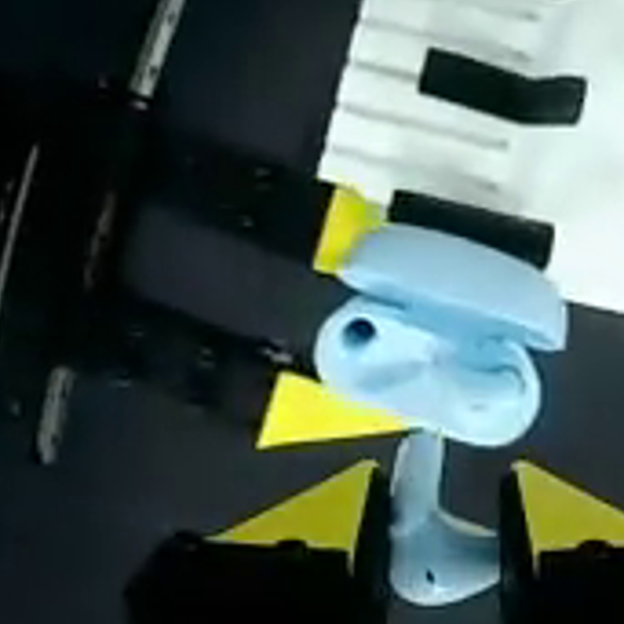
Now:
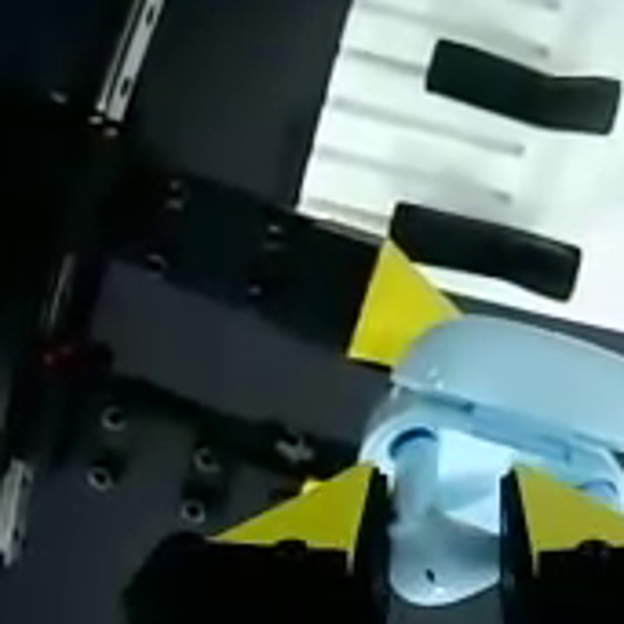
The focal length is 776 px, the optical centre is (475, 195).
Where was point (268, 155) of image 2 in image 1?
[290, 151]
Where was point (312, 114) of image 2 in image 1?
[324, 117]
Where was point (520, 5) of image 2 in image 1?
[503, 18]
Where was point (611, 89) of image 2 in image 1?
[578, 85]
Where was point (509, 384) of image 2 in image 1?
[421, 273]
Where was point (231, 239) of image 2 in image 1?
[227, 179]
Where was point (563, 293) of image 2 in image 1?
[539, 263]
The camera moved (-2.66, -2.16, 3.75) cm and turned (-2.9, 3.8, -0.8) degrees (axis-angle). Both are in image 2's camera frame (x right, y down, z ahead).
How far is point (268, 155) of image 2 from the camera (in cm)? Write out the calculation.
In image 1: (290, 151)
Lens distortion: too large to triangulate
Depth ≈ 29.7 cm
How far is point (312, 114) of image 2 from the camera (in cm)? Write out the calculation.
In image 1: (324, 117)
Lens distortion: small
Without the rotation = (324, 117) rotated by (2.9, -3.8, 0.8) degrees = (270, 73)
Disparity in x = 270 - 312 = -42 px
Pixels from centre = 270 - 475 = -205 px
Depth = (focal length · move right - pixels from centre · move ahead) / disparity = (776 · (-2.66) - (-205) · 3.75) / (-42) = (-2064.16 - (-768.75)) / (-42) = -1295.41 / (-42) = 30.8 cm
